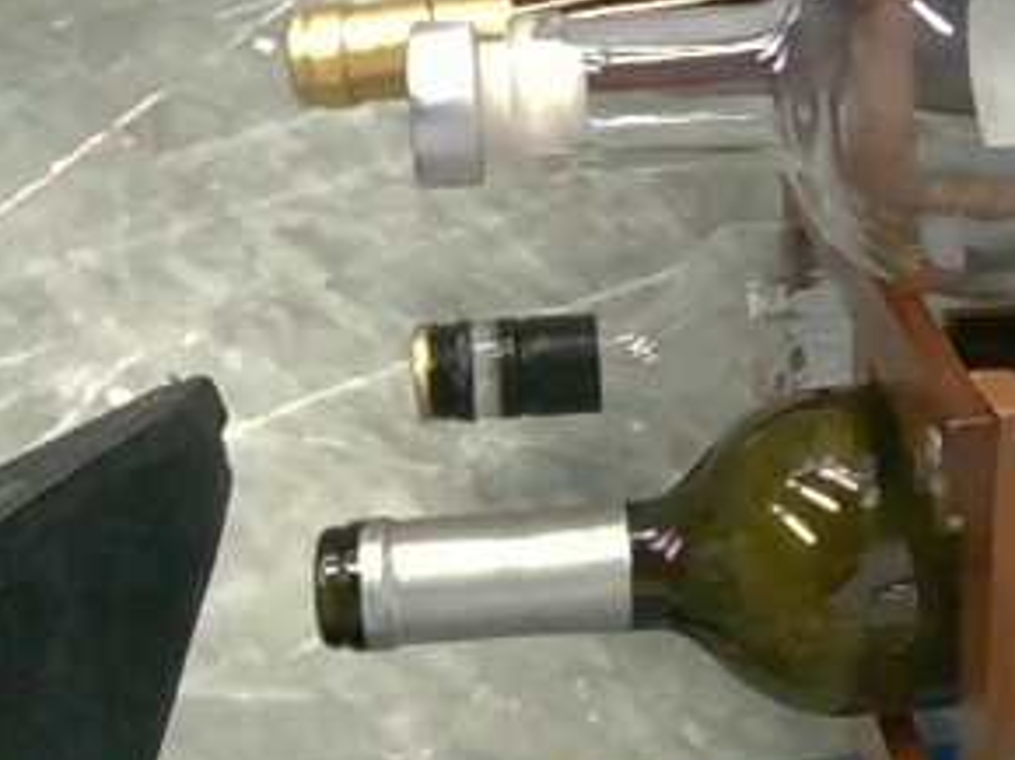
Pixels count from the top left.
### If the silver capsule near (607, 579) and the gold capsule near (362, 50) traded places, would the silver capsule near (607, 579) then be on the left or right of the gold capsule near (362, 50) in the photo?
Left.

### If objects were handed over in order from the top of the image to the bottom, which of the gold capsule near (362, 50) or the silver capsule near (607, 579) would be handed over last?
The silver capsule.

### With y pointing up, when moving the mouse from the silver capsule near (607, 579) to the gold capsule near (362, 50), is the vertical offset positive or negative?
Positive.

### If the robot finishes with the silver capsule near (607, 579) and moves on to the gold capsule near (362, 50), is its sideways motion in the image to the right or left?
Left.

